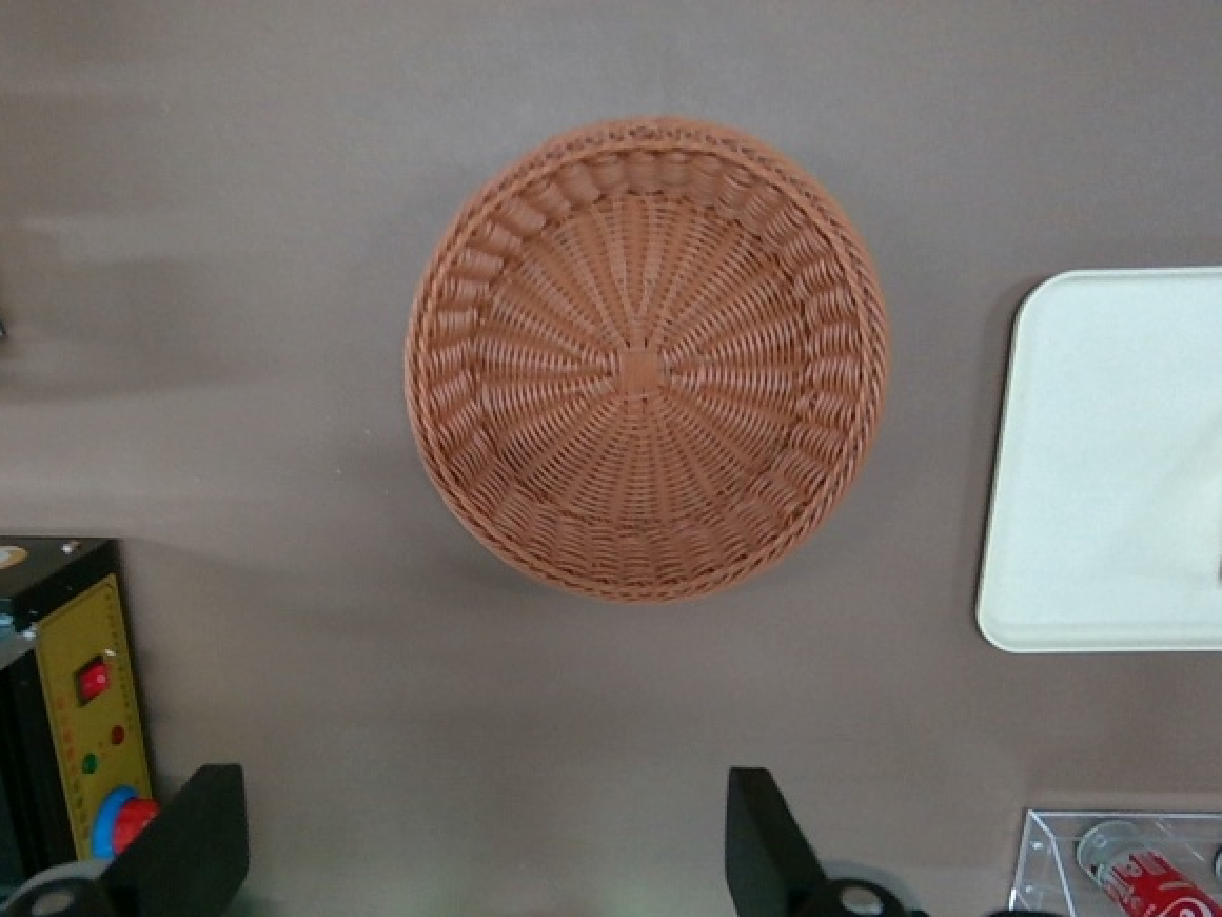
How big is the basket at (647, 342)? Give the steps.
True size ≈ 28.8 cm
Edges: (646, 119), (646, 599)
Size in the image = 599 − 119 = 480 px
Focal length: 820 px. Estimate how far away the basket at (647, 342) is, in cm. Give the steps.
Distance from the camera = focal length × true size / size in the image = 820 × 28.8 / 480 = 49.2 cm
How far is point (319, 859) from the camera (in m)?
0.677
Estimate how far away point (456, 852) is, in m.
0.670
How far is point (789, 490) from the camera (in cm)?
53.3
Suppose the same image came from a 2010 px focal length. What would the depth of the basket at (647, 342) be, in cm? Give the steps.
Distance from the camera = focal length × true size / size in the image = 2010 × 28.8 / 480 = 120.6 cm
